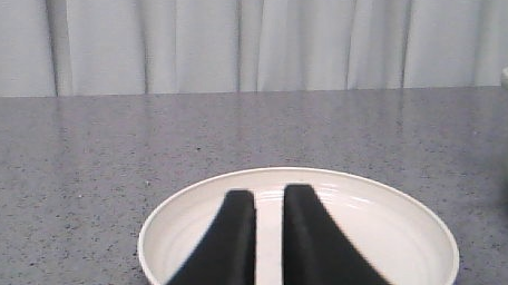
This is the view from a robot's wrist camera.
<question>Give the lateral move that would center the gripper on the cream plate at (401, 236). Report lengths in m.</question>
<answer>0.096 m to the right.</answer>
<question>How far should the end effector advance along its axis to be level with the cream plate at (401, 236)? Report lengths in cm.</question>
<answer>Roughly 21.5 cm.</answer>
